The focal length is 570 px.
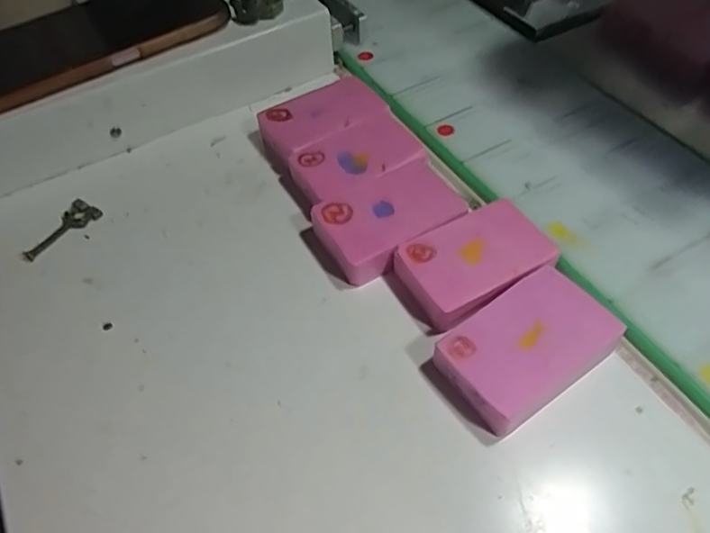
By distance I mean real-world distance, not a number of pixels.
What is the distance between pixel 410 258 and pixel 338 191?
0.058 metres

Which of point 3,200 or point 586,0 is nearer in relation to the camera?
point 3,200

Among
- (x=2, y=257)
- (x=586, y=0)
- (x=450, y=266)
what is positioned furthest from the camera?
(x=586, y=0)

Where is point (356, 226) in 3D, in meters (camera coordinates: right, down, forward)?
(0.001, -0.020, 0.282)

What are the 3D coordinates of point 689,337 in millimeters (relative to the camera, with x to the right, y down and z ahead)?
(147, 31, 249)

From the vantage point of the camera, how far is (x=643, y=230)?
0.953 feet

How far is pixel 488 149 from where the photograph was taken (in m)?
0.331

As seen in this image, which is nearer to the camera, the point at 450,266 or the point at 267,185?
the point at 450,266

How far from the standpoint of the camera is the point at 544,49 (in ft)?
1.322

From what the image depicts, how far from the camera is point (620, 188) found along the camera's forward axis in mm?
308

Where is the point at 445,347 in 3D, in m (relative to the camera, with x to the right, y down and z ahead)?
(0.038, 0.034, 0.238)

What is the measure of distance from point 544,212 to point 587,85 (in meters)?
0.129

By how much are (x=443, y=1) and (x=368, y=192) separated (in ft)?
0.773

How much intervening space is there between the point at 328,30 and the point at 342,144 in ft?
0.348

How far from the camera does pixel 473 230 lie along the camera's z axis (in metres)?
0.277

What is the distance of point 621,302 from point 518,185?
86 millimetres

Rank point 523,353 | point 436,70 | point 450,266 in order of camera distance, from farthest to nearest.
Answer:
point 436,70 > point 450,266 > point 523,353

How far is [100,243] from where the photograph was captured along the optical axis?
0.311 meters

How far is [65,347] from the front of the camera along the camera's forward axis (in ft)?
0.891

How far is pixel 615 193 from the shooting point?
0.306 metres

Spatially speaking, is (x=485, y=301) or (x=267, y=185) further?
(x=267, y=185)

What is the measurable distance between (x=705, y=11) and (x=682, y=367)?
276mm

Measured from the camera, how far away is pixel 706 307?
25.7 centimetres
